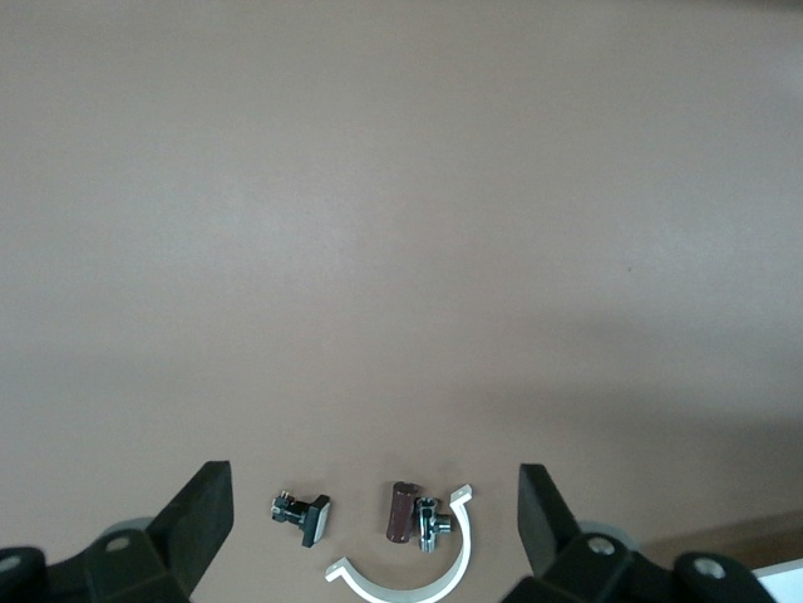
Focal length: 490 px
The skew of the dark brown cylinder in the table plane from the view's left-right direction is 82 degrees.
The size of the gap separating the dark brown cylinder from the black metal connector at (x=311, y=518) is 7.1 centimetres.
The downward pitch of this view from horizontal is 85 degrees.
